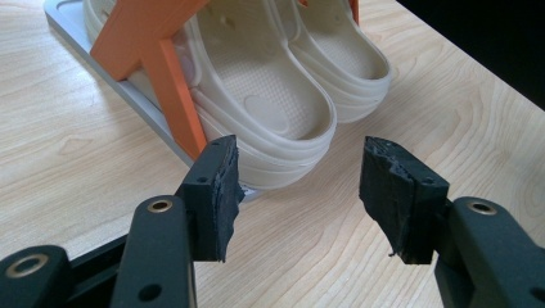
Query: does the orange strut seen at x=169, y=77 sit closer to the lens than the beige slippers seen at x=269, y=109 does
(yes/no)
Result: Yes
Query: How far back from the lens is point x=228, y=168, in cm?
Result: Point x=228, y=168 sits about 9cm away.
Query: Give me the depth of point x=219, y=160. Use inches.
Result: Around 4in.
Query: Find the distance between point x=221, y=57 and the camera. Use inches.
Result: About 9in.
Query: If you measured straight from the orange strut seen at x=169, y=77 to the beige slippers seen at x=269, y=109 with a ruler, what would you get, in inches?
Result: I get 3in.
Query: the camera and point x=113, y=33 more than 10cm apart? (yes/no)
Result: Yes
